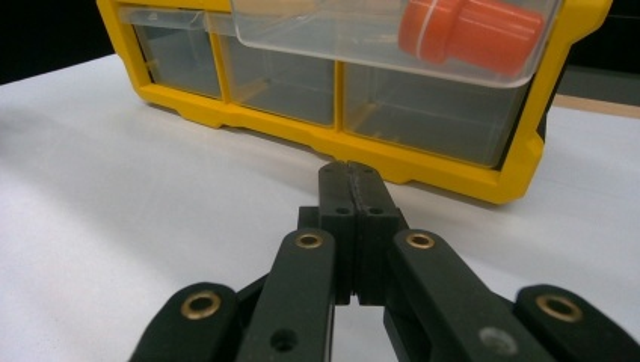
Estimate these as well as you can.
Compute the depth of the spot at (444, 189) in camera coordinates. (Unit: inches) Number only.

9.5

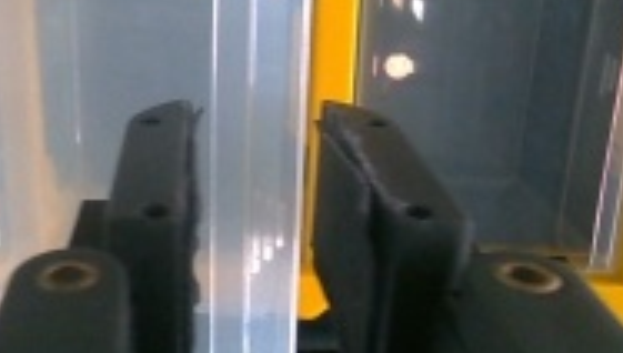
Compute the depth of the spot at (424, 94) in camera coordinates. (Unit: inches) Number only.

8.8

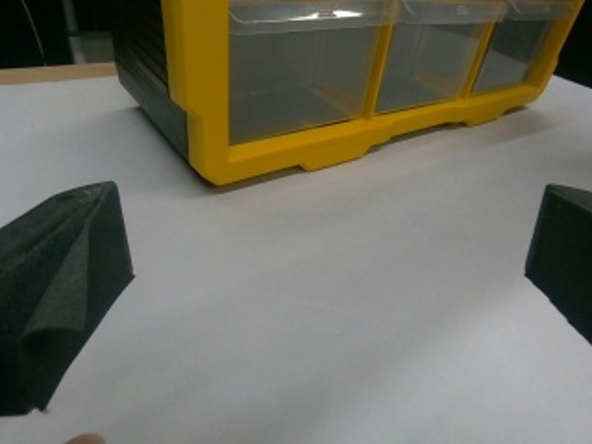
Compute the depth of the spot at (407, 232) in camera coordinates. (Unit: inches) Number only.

9.4

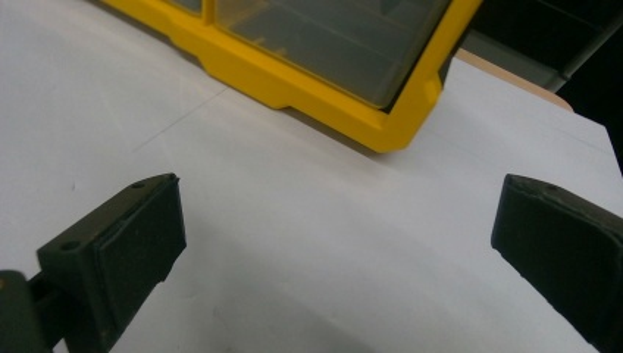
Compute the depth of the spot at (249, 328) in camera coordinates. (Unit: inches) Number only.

4.5

